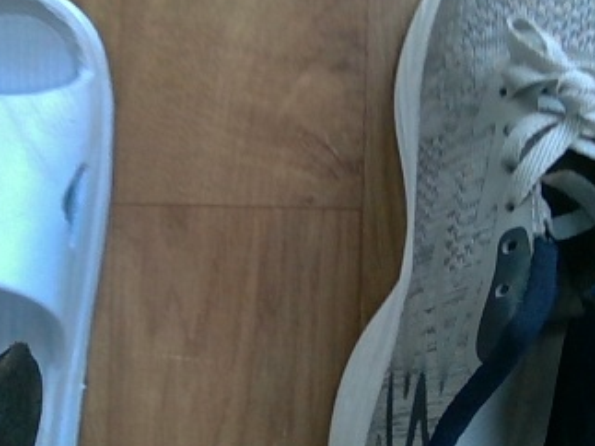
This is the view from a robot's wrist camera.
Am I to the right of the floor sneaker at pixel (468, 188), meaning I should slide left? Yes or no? No
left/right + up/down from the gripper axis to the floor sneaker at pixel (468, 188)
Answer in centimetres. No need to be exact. right by 6, down by 4
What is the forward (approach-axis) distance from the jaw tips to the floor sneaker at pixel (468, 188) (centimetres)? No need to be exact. 14
